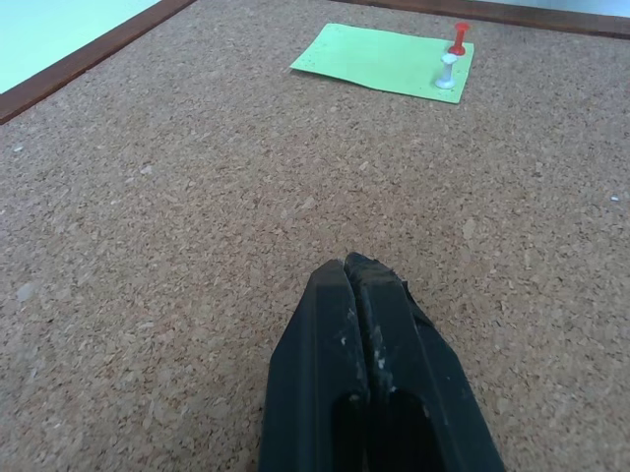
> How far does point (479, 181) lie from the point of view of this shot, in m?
About 0.126 m.
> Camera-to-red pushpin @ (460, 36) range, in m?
About 0.173 m.
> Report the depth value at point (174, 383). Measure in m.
About 0.091 m.
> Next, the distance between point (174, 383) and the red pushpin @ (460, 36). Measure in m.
About 0.181 m.
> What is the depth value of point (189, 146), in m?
About 0.145 m.
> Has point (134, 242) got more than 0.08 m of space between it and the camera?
Yes.
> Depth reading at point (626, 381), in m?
About 0.086 m.
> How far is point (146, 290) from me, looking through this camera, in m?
About 0.107 m.
